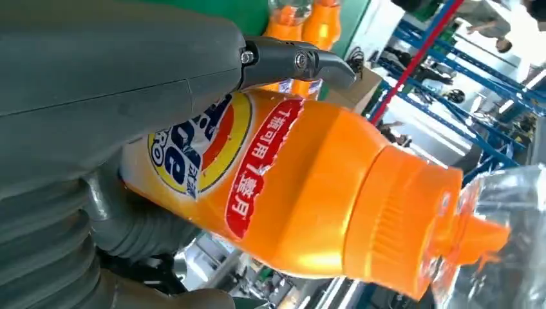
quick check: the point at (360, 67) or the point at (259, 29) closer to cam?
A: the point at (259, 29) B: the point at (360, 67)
A
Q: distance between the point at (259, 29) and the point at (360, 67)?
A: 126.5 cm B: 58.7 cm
B
